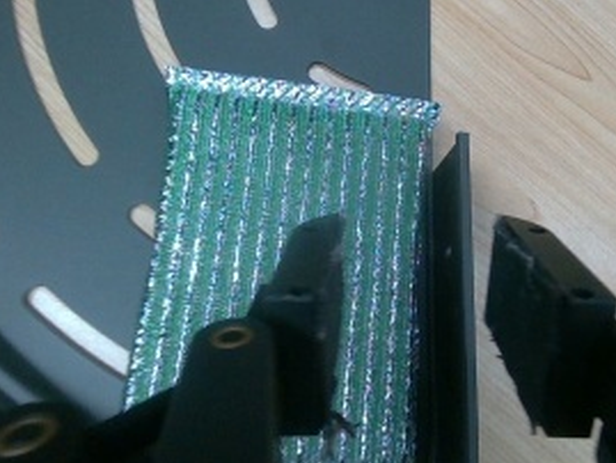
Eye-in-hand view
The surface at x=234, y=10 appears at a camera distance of 0.190 m.
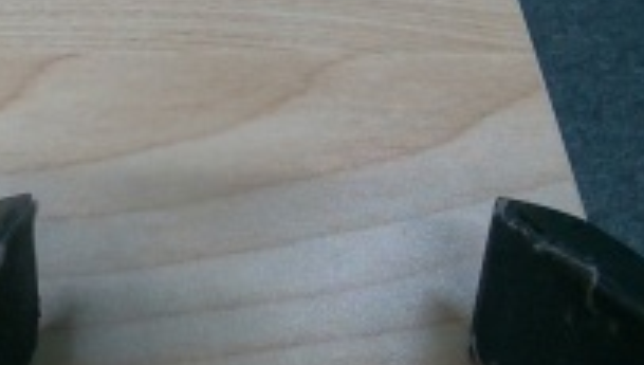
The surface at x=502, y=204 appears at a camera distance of 0.094 m.
